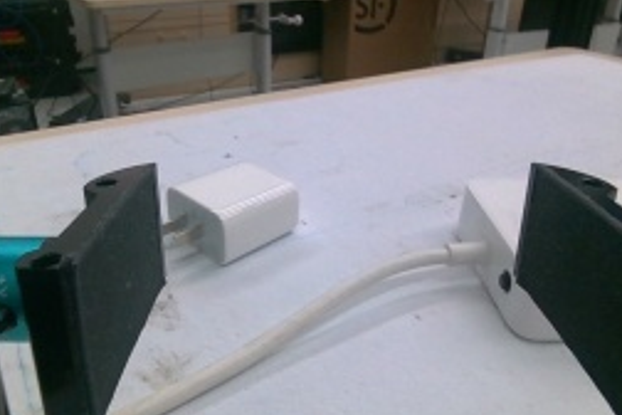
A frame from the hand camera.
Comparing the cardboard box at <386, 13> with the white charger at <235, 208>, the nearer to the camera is the white charger.
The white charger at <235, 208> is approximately 6 cm in width.
